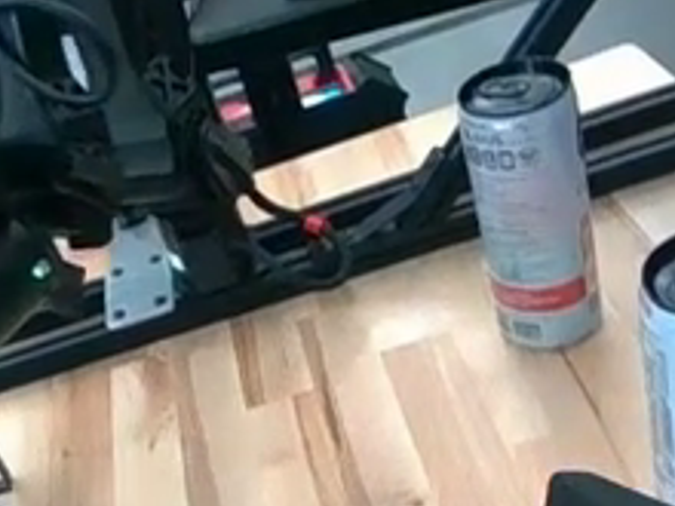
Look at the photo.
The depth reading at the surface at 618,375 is 0.561 m.
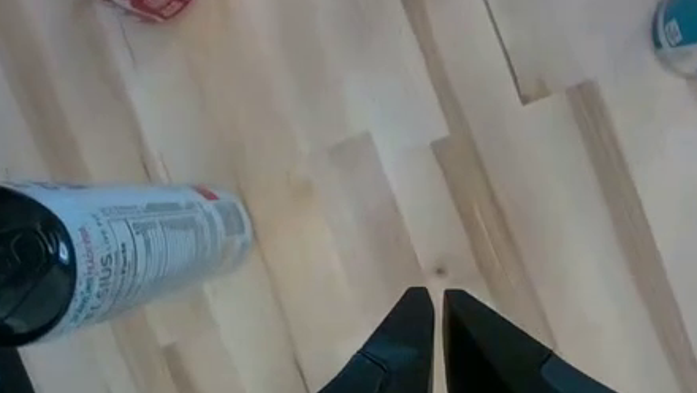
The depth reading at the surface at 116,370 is 0.344 m.
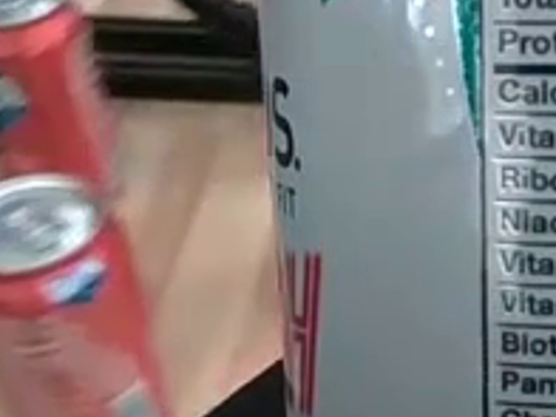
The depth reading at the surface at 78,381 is 0.381 m.
